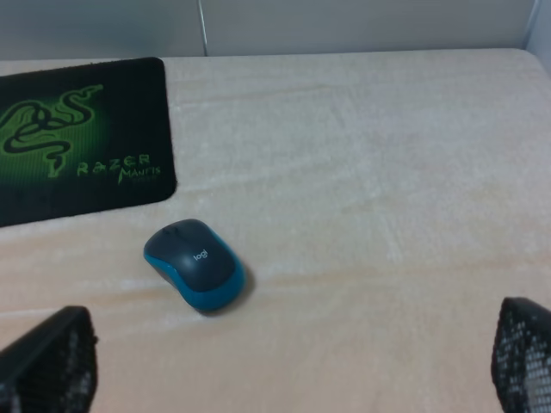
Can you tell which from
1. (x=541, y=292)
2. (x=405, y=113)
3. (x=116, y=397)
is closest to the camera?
(x=116, y=397)

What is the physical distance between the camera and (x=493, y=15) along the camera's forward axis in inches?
24.71

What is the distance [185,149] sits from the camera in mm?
540

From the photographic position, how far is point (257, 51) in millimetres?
658

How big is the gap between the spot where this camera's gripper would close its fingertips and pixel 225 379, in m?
0.269

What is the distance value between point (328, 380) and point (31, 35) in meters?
0.548

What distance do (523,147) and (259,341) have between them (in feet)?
1.099

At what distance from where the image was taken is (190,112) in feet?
1.911

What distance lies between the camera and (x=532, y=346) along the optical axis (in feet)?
0.340

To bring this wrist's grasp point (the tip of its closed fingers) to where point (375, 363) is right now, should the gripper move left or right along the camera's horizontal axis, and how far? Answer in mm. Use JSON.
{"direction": "right", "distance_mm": 69}

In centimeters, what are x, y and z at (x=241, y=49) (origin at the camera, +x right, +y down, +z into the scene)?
(-4.0, -20.2, 65.6)

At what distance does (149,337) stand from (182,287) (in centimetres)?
4.4

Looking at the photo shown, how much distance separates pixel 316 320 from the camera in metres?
0.398

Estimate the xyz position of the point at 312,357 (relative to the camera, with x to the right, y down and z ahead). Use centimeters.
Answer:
(2.9, 10.7, 37.7)

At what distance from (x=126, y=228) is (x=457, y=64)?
0.433 m

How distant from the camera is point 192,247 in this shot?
0.404m

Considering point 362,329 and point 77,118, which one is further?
point 77,118

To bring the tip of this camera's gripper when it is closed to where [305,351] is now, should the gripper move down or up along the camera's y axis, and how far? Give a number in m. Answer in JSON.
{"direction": "down", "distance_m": 0.073}

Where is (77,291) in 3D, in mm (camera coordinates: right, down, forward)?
(-160, 66, 426)

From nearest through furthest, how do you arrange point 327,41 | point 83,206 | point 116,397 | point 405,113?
1. point 116,397
2. point 83,206
3. point 405,113
4. point 327,41

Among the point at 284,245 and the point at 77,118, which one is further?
the point at 77,118

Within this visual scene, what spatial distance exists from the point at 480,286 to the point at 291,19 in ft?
1.271

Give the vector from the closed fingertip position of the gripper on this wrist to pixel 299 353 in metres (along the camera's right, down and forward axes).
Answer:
(0.015, 0.074, 0.261)

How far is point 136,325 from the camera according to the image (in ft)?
1.321

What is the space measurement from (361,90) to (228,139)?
17.0 cm

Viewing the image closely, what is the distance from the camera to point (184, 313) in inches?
16.03

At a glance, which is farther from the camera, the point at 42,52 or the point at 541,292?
the point at 42,52
